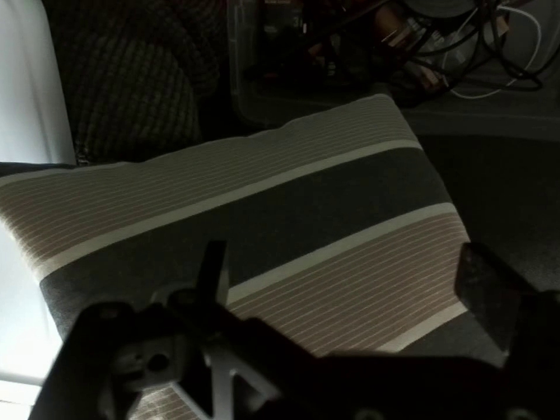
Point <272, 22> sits 66.6 cm from the camera.
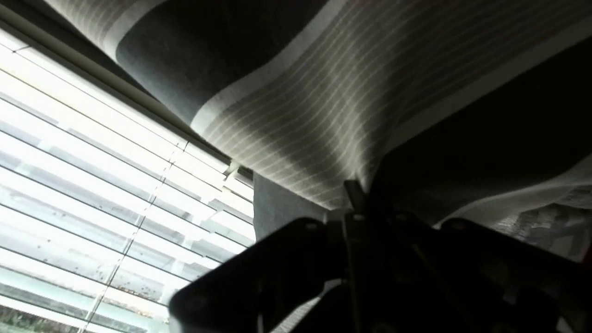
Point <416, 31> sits 12.6 cm from the camera.
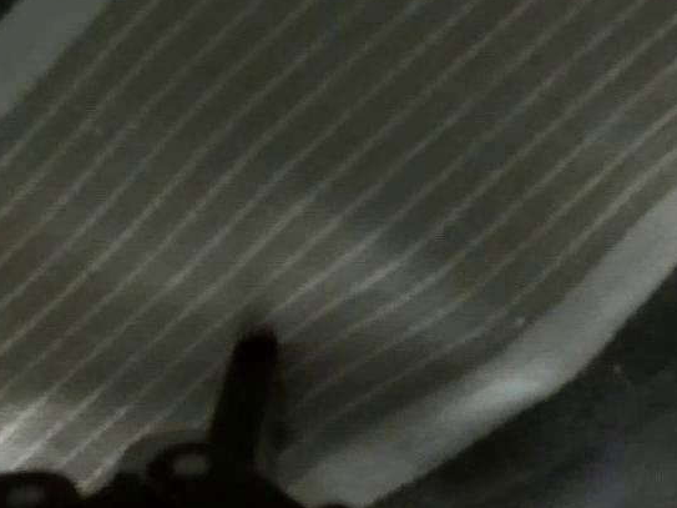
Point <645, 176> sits 13.5 cm from the camera.
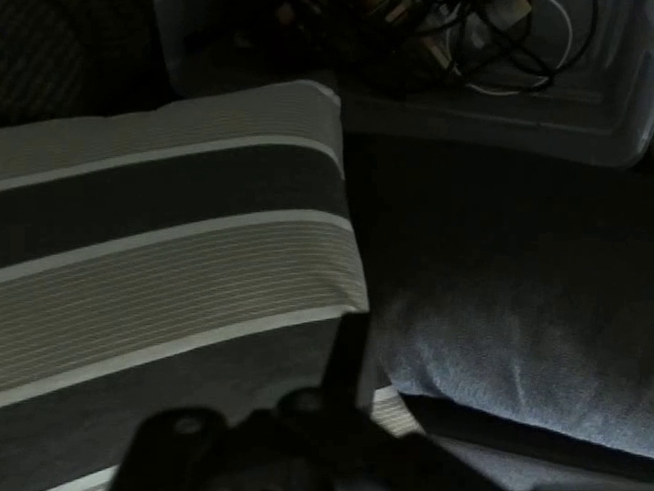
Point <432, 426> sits 74.1 cm from the camera.
